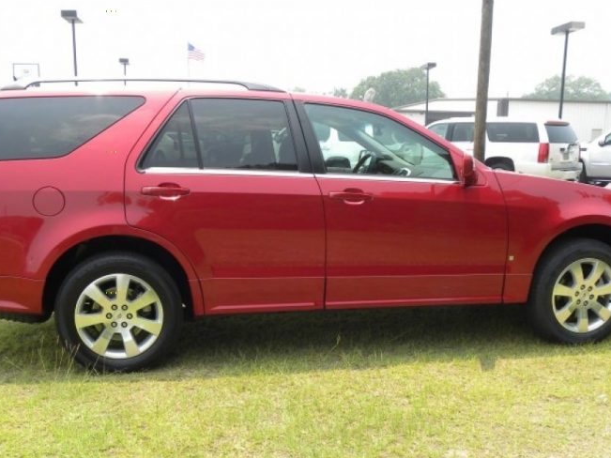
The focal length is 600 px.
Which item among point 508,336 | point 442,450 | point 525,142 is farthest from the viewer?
point 525,142

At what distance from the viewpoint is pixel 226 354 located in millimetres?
4008

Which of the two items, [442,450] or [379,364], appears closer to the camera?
[442,450]

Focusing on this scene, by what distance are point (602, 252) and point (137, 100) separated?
10.5 ft

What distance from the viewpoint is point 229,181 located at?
3.60 metres

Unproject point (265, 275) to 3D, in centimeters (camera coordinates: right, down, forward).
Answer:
(-25, 29, 370)

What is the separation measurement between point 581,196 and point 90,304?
3277 mm

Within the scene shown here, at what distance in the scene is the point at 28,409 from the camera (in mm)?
3121

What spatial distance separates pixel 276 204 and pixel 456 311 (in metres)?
2.13

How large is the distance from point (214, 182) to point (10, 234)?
1.21m

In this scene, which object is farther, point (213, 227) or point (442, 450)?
point (213, 227)

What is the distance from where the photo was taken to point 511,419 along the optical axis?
10.1 feet

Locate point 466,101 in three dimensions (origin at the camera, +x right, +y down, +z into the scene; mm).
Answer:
(14430, -11366, 54213)

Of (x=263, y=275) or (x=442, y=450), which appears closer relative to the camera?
(x=442, y=450)

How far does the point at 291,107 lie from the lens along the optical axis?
3.84 meters

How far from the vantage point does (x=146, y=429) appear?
2940 mm

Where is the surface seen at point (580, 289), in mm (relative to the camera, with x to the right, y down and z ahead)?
(1886, 416, 4138)

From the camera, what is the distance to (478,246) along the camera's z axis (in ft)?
13.0

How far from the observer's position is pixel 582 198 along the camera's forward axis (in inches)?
161

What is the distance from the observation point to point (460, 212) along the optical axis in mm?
3892

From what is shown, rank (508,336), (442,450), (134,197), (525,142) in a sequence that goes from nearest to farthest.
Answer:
(442,450), (134,197), (508,336), (525,142)

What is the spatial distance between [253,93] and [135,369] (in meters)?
1.88

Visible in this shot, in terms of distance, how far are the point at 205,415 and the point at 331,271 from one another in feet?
3.92
